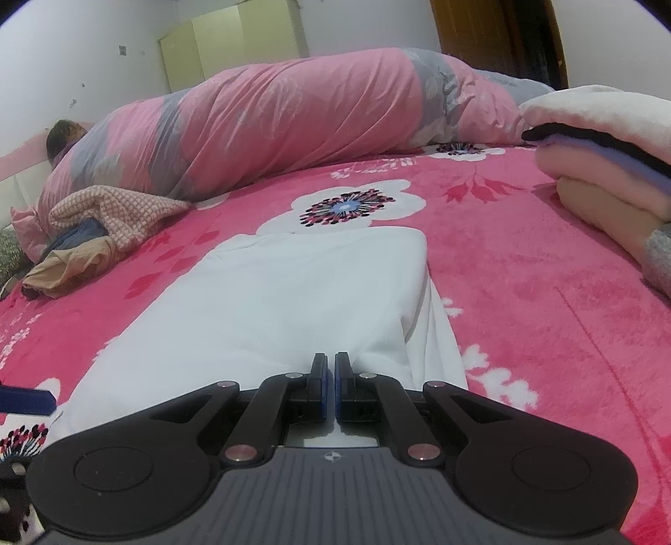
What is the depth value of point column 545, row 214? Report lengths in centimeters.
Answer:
32.0 cm
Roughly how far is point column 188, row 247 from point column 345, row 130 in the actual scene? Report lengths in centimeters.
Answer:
40.7 cm
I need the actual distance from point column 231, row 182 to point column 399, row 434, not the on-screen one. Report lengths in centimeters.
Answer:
73.5 cm
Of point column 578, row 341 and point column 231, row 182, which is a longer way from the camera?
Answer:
point column 231, row 182
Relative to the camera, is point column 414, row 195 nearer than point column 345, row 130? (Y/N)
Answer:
Y
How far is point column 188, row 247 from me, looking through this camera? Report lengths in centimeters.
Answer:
47.3 cm
